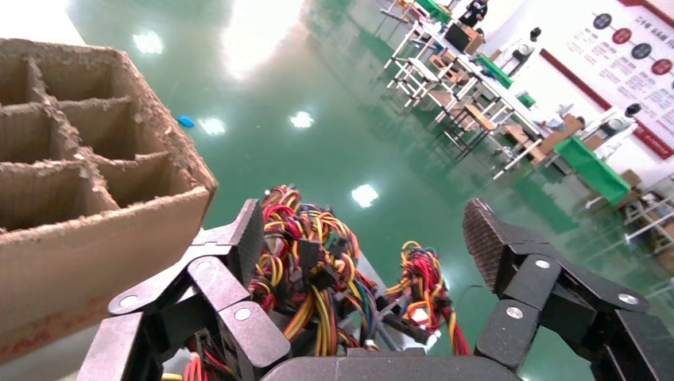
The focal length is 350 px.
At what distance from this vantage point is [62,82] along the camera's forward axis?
0.41 metres

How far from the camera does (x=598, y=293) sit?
0.09 meters

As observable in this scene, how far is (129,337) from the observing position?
0.250ft

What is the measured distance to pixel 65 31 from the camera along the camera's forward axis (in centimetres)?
70.0

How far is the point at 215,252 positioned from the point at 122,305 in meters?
0.03

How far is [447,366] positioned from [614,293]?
2.40 inches

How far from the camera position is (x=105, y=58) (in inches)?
16.70

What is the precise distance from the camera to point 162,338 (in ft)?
0.31

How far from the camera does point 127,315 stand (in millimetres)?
83

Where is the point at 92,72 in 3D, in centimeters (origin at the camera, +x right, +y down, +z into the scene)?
(-30.4, -15.1, 42.3)

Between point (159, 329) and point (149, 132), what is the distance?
38.9 cm

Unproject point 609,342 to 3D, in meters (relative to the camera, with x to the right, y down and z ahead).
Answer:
(0.069, 0.038, 0.088)

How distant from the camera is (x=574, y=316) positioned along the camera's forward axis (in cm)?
9.6

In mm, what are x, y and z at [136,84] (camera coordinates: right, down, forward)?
(-241, -131, 408)

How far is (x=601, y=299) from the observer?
91 mm

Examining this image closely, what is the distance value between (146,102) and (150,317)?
0.39 metres
